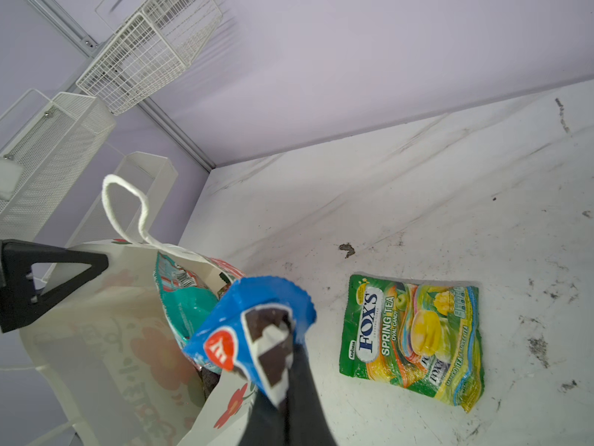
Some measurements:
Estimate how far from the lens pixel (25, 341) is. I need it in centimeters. Estimated at 22.4 centimeters.
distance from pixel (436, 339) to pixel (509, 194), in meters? It comes to 0.231 meters.
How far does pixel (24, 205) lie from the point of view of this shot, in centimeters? Estimated at 38.2 centimeters.
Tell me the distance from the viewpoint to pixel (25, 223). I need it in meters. Around 0.390 meters.
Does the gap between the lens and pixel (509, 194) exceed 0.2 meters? yes
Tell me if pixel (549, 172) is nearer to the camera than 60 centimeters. yes
